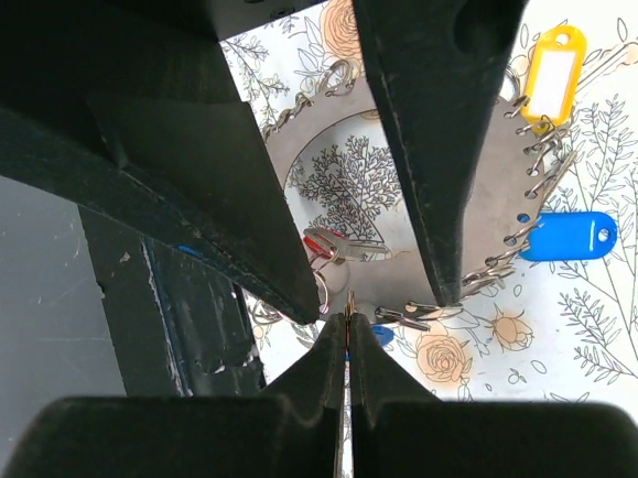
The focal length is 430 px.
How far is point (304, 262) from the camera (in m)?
0.121
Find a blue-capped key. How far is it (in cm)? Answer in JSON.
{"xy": [566, 236], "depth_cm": 19.0}
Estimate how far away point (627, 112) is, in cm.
19.2
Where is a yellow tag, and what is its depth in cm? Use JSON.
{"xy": [562, 46], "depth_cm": 19.6}
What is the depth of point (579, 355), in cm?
20.8
